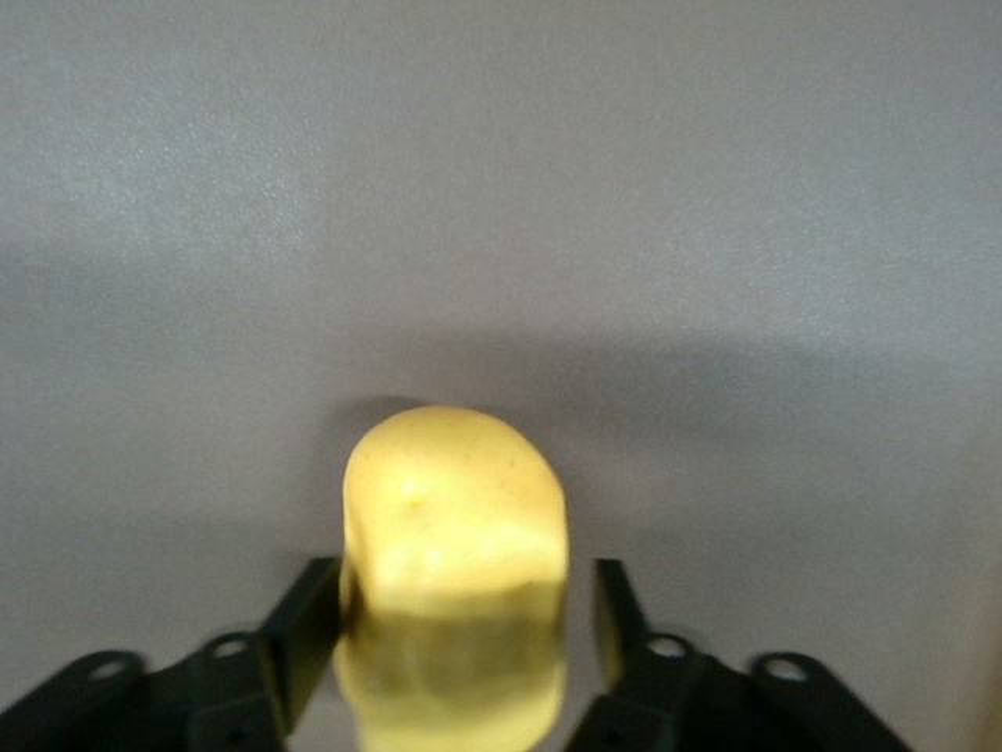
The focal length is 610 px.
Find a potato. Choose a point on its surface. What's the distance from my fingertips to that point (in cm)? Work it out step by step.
Where the fingertips would meet: pixel (467, 612), depth ≈ 16.4 cm
Potato: pixel (454, 580), depth ≈ 13.5 cm
Forward = object depth - fingertip depth = 13.5 - 16.4 = -2.9 cm
Right of the fingertips ≈ -0.1 cm
Down from the fingertips ≈ -1.8 cm
Total distance = sqrt(forward^2 + right^2 + down^2) = sqrt((-2.9)^2 + (-0.1)^2 + (-1.8)^2) = 3.4 cm
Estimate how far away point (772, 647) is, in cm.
18.7
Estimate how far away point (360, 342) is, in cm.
16.3
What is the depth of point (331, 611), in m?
0.148
